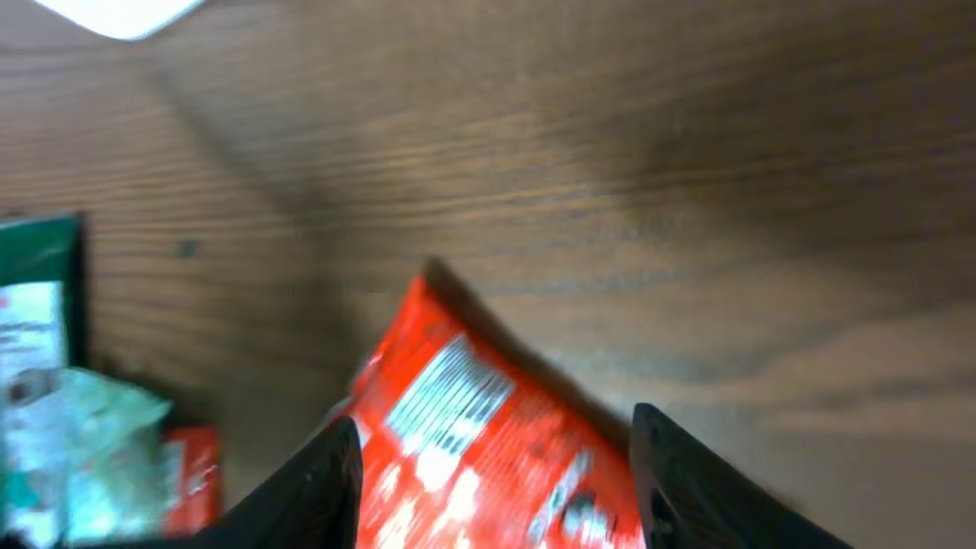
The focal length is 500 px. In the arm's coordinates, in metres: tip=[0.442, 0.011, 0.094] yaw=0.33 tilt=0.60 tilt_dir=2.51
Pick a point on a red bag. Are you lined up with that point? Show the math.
Red bag: pixel (493, 473)
Going straight down, the gripper lands at: (582, 375)
Error right in the image ≈ -0.027 m
Error up in the image ≈ -0.033 m
Image right, in the arm's axes = (cos(yaw), sin(yaw)) = (cos(0.33), sin(0.33)) = (0.946, 0.324)
Image up, in the arm's axes = (-sin(yaw), cos(yaw)) = (-0.324, 0.946)
Move = error right × image right + error up × image up = -0.027 × (0.946, 0.324) + (-0.033) × (-0.324, 0.946) = (-0.015, -0.040) m
Target = tip + move = (0.442, 0.011) + (-0.015, -0.040) = (0.427, -0.029) m
Distance to move = √((-0.015)² + (-0.040)²) = 0.043 m
Lined up (within 0.02 m)? 0.043 ≥ 0.02, so no
